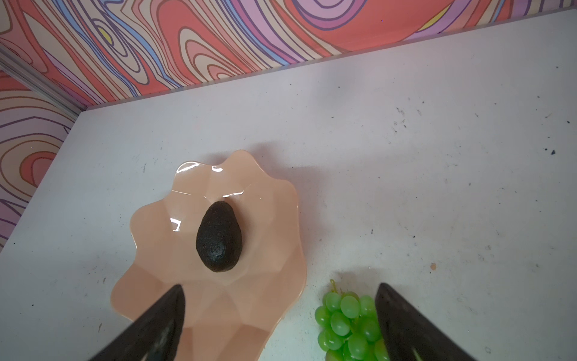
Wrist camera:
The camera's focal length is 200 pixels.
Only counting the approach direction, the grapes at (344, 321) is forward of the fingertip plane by 57 mm.
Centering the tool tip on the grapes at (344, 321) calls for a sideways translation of 67 mm to the right.
